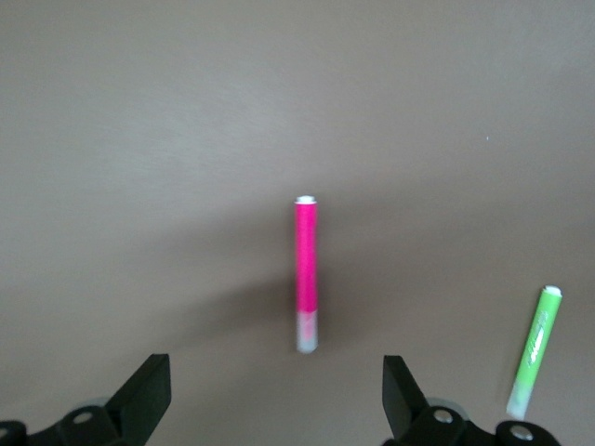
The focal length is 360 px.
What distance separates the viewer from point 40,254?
10.92 inches

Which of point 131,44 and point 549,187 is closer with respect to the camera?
point 131,44

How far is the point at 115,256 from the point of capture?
0.936ft

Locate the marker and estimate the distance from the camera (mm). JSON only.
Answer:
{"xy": [307, 274], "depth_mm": 298}

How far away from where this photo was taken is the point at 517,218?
0.329m

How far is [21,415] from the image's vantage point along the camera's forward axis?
0.960 ft

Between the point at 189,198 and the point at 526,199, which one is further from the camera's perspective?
the point at 526,199

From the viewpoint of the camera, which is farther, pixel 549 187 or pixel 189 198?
pixel 549 187

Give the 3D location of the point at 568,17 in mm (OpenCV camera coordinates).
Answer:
(231, -181, 309)

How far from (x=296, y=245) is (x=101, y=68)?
200 mm

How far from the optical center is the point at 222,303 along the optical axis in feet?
0.993

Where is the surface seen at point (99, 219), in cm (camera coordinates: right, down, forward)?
(-15.7, -0.6, 28.0)

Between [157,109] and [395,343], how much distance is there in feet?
0.931

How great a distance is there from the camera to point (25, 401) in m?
0.291

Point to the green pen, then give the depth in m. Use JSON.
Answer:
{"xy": [535, 351], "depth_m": 0.341}

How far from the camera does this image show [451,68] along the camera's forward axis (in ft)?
0.988

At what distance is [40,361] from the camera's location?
0.947ft

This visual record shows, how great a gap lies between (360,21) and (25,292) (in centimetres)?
34.0

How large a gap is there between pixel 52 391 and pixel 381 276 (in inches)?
11.46
